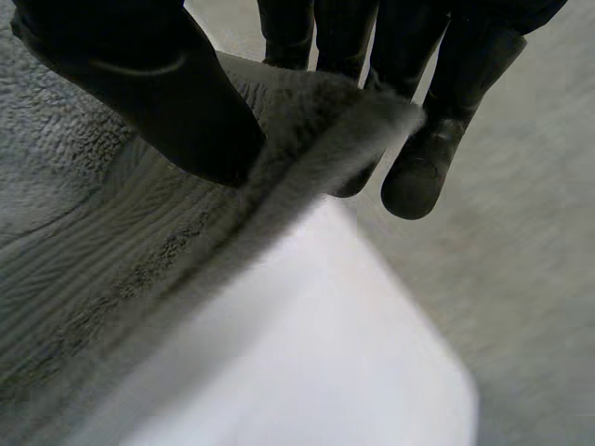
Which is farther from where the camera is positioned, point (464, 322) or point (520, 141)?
point (464, 322)

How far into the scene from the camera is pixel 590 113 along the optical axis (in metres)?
0.468

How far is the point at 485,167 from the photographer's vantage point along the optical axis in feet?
1.774

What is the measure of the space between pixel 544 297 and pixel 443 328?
16.2cm

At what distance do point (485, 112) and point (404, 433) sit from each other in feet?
1.447

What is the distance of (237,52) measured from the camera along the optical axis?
692 millimetres

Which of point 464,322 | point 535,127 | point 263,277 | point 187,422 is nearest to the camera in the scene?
point 187,422

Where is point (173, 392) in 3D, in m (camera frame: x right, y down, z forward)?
(-0.090, 0.129, 0.272)

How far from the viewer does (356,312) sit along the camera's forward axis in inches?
19.71

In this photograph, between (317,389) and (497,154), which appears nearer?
(317,389)

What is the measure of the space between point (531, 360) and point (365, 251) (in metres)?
0.311

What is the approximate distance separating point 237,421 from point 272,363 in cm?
6.7

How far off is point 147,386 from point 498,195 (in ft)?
1.706

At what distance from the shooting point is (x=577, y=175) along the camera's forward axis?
0.490 m

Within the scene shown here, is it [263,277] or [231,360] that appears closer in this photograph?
[231,360]

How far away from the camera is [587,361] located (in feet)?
1.773

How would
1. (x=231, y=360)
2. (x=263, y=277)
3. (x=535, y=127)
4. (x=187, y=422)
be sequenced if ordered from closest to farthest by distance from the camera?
1. (x=187, y=422)
2. (x=231, y=360)
3. (x=263, y=277)
4. (x=535, y=127)

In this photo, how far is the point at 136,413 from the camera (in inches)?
9.75

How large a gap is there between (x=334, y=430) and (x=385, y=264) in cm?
34.4

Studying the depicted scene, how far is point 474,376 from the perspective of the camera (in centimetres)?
62.9

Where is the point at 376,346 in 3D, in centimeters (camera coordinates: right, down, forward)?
(11.0, 16.8, 48.7)

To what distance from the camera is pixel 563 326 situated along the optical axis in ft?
1.782

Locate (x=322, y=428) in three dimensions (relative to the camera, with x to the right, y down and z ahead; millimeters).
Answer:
(27, 198, 345)
